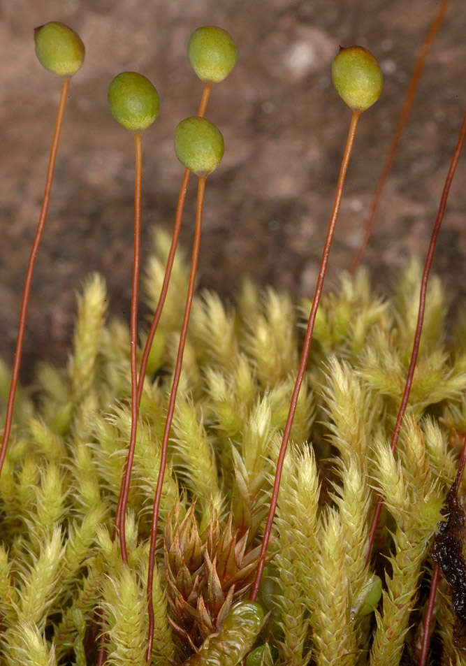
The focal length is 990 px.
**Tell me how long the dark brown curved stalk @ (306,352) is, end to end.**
0.7 inches.

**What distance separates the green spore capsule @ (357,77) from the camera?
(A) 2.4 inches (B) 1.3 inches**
B

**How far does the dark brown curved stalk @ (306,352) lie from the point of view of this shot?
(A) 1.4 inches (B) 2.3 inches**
A

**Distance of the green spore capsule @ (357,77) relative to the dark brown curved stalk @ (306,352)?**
0.4 inches.

